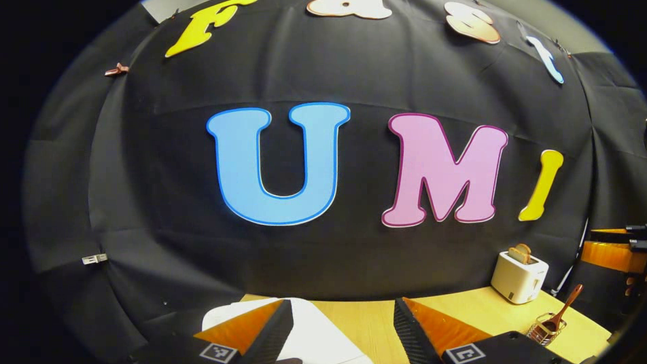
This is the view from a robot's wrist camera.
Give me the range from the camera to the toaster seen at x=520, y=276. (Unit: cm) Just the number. 41.4
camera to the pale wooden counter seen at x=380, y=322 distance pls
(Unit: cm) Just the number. 50.4
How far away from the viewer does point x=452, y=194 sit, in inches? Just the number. 18.7
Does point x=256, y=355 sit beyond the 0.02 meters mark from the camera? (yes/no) Yes
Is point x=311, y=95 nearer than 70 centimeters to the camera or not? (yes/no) Yes
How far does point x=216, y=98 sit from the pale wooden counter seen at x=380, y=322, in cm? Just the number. 82.8
